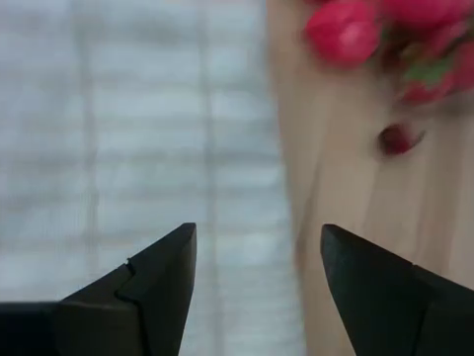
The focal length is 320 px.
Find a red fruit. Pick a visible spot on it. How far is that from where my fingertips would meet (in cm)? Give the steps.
Where the fingertips would meet: at (260, 237), depth ≈ 11.0 cm
Red fruit: at (341, 29), depth ≈ 20.1 cm
Ahead = object depth - fingertip depth = 20.1 - 11.0 = 9.1 cm
Right of the fingertips ≈ 6.0 cm
Down from the fingertips ≈ -11.5 cm
Distance = sqrt(ahead^2 + right^2 + down^2) = sqrt(9.1^2 + 6.0^2 + (-11.5)^2) = 15.8 cm
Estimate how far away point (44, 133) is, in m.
0.152
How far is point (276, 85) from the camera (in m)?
0.221
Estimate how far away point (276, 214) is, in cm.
18.5
